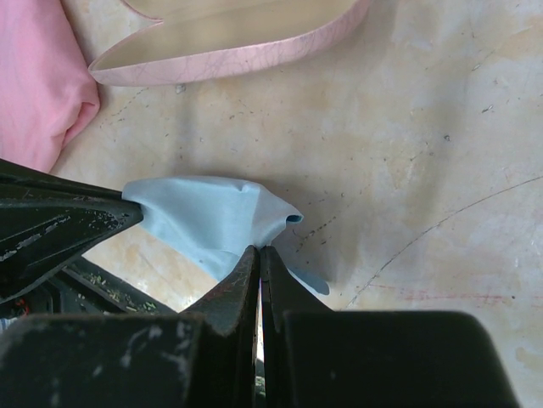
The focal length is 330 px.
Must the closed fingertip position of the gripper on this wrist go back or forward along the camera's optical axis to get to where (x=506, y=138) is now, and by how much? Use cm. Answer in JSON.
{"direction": "back", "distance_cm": 1.8}

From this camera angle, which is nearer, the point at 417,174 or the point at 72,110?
the point at 417,174

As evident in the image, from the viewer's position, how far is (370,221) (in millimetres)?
165

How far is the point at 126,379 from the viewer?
30mm

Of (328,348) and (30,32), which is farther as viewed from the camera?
(30,32)

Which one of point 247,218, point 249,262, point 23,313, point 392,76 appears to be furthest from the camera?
point 23,313

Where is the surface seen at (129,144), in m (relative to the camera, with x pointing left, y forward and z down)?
(0.110, 0.256, -0.048)

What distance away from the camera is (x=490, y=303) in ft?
0.466

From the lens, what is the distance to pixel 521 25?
124 mm

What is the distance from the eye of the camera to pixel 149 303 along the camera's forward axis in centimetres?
29.4

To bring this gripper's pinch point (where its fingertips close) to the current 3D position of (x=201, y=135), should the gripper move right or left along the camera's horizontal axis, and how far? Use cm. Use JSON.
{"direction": "left", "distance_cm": 4.2}

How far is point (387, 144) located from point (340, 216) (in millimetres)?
43

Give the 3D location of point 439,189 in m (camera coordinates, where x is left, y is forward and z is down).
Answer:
(-0.075, 0.146, -0.008)

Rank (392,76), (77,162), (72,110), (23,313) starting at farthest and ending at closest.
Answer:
(23,313) → (77,162) → (72,110) → (392,76)

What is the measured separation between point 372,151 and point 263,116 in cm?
6.6

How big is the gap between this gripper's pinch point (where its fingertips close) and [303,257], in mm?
46

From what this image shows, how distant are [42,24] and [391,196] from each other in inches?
11.21

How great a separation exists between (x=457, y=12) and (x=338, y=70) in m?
0.053

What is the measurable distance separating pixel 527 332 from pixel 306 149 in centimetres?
12.7

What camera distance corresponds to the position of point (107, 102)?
0.262 metres

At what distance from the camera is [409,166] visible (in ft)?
0.498

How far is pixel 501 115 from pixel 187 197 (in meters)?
0.160

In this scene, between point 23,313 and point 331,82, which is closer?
point 331,82

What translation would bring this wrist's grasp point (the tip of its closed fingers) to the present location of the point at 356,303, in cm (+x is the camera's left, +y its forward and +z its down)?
(-4.9, 2.6, 3.1)

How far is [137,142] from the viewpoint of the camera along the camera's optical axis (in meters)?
0.250

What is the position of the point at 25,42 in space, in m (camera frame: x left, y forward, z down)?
(0.193, 0.258, -0.129)

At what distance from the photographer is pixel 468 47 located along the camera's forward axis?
0.133 metres
